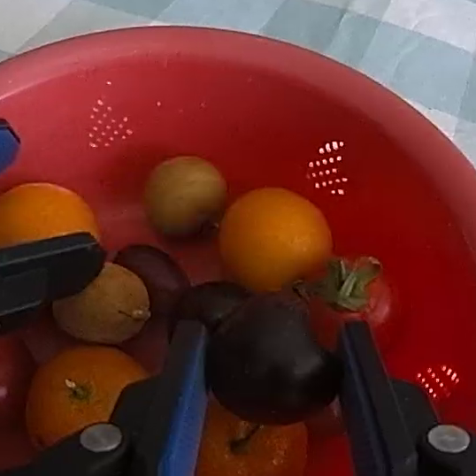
<question>Of the brown round fruit at (187, 195) and the dark plum, is the dark plum the one that isn't nearer the camera? Return JSON.</question>
<answer>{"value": "no"}</answer>
<question>Seen from the camera, does reaching the dark plum from its right put the hand between the brown round fruit at (187, 195) and the dark plum? Return JSON.</question>
<answer>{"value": "no"}</answer>
<question>Slicing the image top to bottom at a point between the brown round fruit at (187, 195) and the dark plum, would the dark plum be in the right or left half? Return JSON.</question>
<answer>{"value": "right"}</answer>
